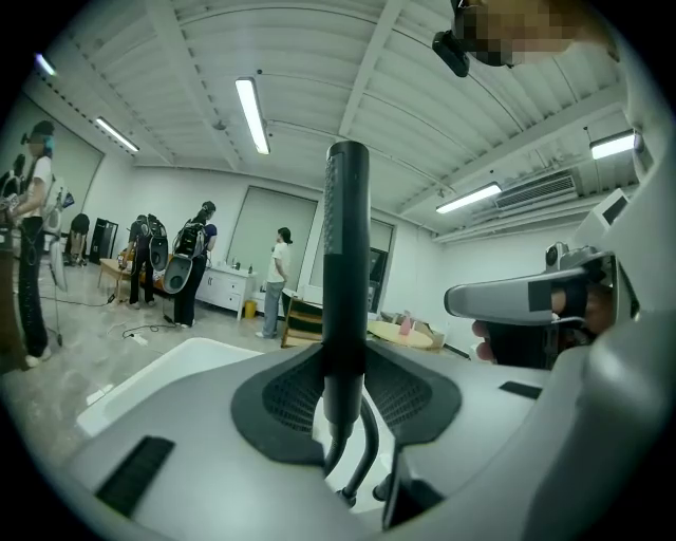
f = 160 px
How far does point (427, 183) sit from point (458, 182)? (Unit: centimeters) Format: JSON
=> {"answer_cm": 56.2}
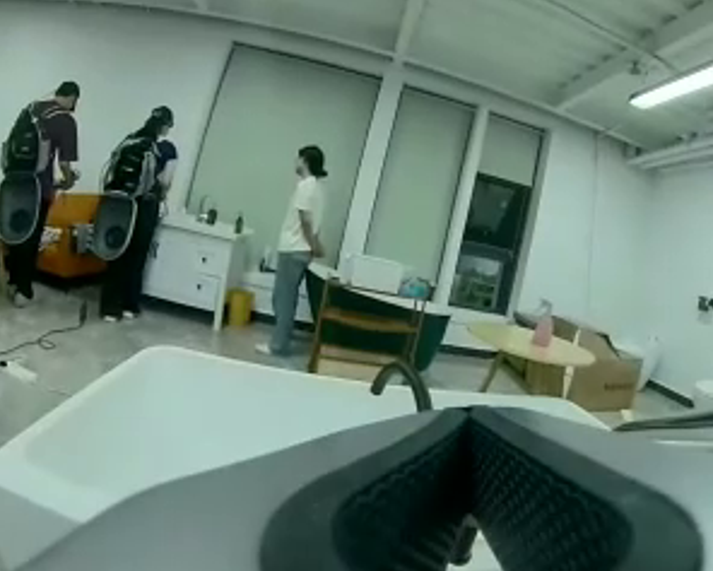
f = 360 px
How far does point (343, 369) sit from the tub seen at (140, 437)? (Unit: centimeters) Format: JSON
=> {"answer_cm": 153.4}
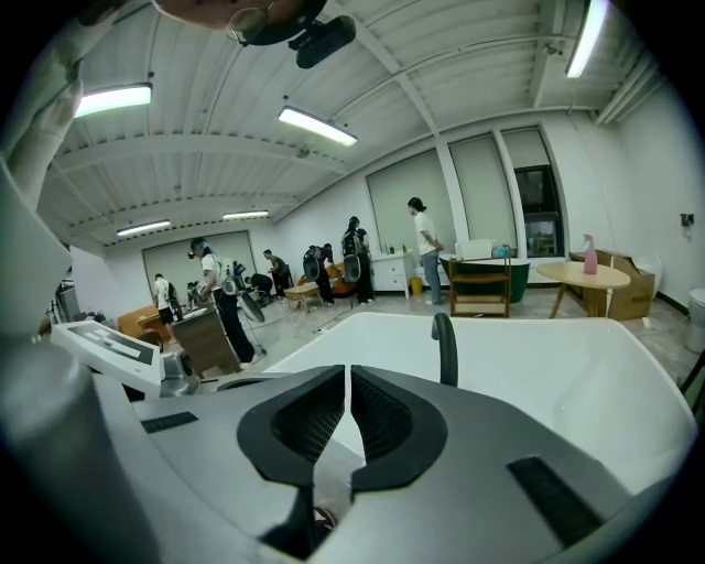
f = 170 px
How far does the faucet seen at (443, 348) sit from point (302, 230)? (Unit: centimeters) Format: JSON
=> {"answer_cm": 482.8}
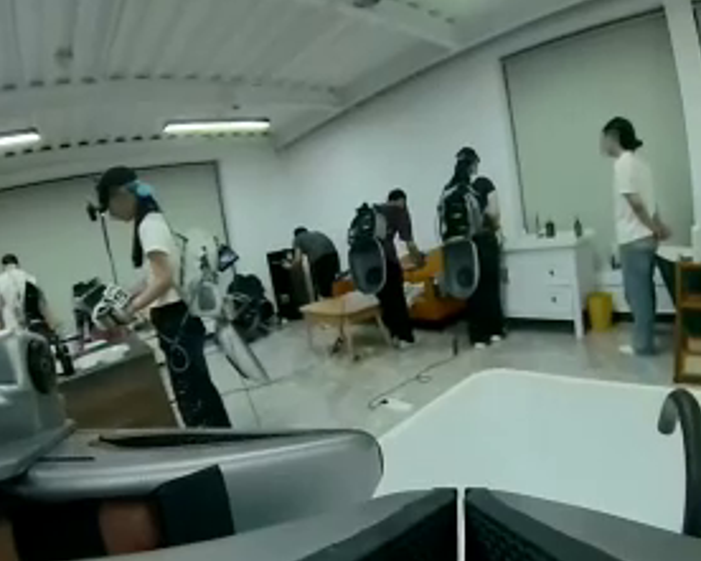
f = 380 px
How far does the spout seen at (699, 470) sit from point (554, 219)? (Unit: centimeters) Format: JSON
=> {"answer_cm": 317.9}
